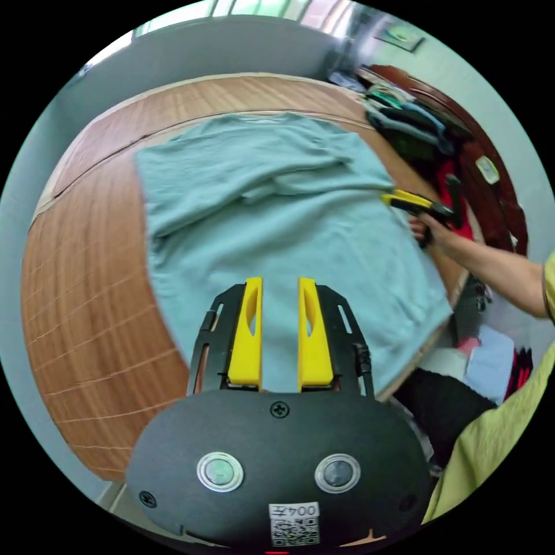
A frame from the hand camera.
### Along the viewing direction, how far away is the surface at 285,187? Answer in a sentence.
The z-distance from the camera to the surface at 285,187 is 241 millimetres.

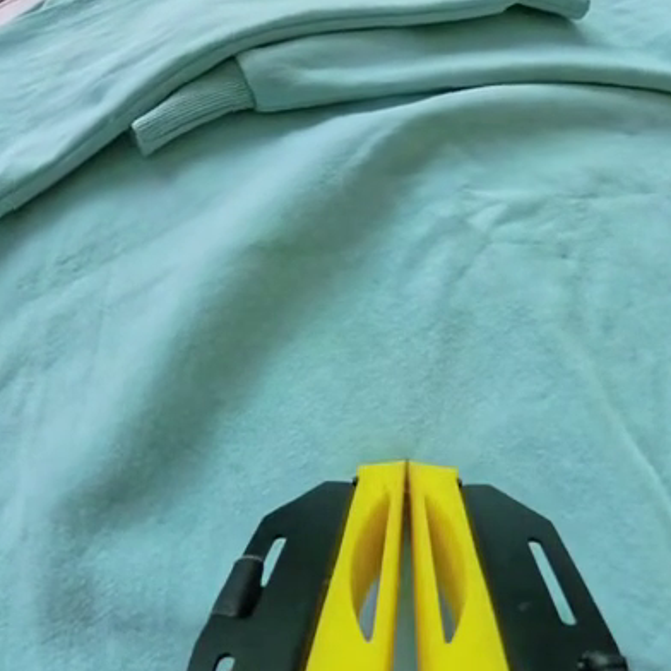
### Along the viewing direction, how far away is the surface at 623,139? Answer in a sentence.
The z-distance from the camera to the surface at 623,139 is 232 millimetres.

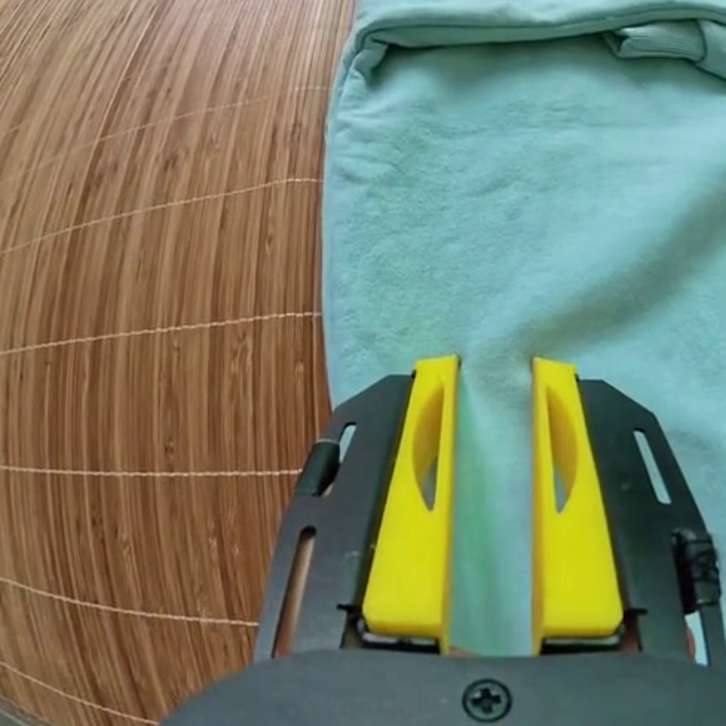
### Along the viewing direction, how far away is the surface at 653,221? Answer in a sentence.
The z-distance from the camera to the surface at 653,221 is 151 millimetres.

